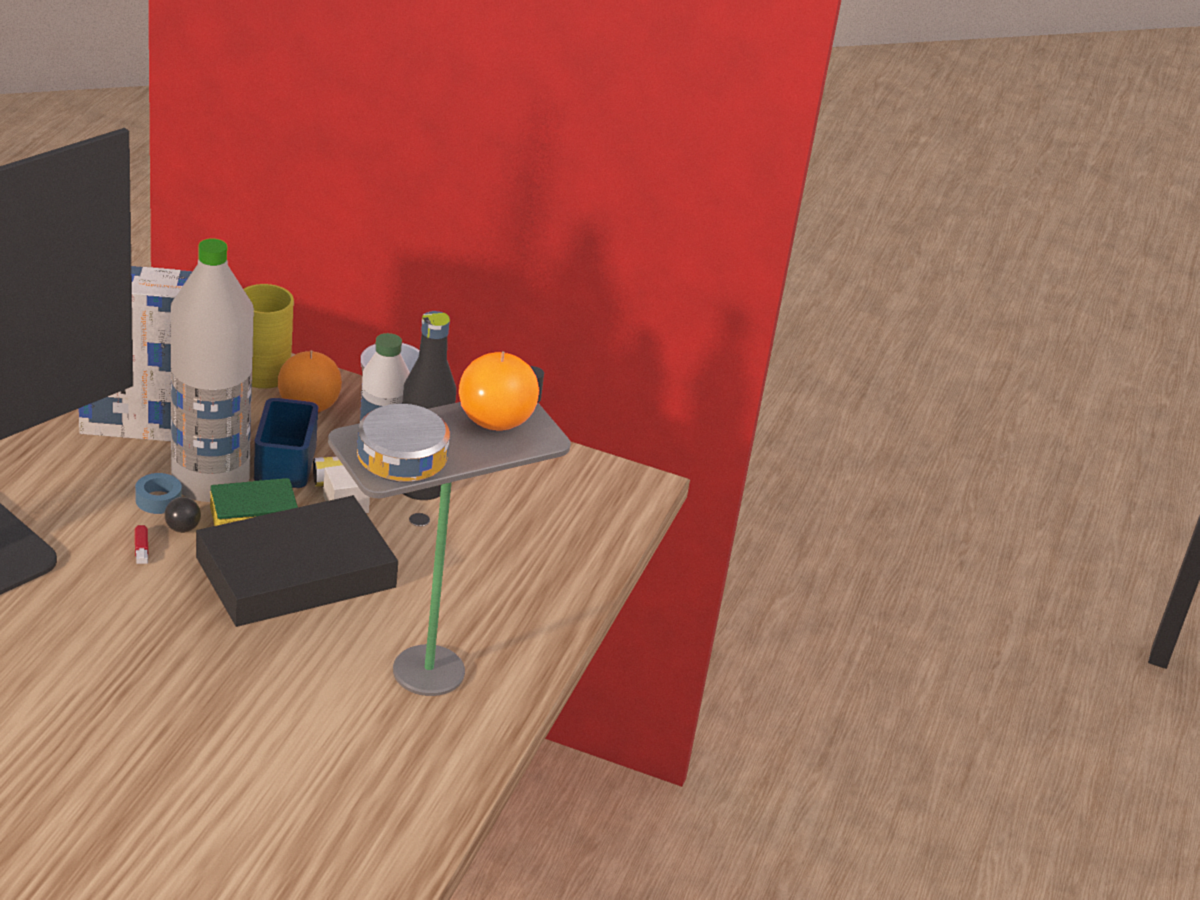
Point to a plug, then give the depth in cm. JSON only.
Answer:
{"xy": [141, 544], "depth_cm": 226.9}

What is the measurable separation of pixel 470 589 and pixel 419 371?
0.250 meters

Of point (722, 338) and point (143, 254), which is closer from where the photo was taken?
point (722, 338)

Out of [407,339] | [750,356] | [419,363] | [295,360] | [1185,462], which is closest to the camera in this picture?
[419,363]

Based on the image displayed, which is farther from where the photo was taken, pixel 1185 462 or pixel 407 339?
pixel 1185 462

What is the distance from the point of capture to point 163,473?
236.7 centimetres

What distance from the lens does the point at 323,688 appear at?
214.2 cm

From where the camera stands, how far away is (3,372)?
2.157 metres

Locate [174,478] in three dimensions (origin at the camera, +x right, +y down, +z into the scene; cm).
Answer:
(-48.1, 3.2, 236.2)

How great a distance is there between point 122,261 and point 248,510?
1.012 ft

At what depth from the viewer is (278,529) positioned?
227.8cm

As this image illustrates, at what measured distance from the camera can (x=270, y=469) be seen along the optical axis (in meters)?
2.390

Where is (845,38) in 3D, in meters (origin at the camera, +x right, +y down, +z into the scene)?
(0.638, -1.070, 5.431)

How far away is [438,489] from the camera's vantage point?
7.920ft

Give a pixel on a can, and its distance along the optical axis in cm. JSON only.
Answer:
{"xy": [403, 443], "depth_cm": 192.9}

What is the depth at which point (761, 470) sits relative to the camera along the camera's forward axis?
12.722 feet

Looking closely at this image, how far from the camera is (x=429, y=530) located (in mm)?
2371

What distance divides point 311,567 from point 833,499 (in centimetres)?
176.0

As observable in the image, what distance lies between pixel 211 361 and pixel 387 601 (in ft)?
1.054
